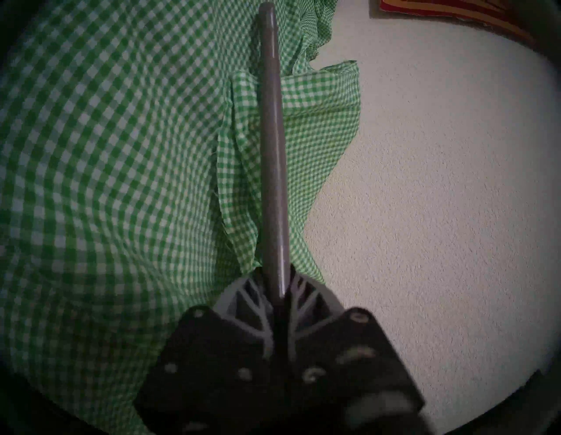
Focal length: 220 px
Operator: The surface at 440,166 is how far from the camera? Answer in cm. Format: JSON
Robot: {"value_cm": 26.6}
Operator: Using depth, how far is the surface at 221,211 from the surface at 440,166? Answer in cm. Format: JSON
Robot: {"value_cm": 29.9}
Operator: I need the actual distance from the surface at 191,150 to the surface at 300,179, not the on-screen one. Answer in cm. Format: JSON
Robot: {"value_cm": 12.7}
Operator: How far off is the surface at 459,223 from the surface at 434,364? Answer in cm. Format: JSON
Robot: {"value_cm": 17.3}
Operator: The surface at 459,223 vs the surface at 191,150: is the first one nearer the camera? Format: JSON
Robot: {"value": false}
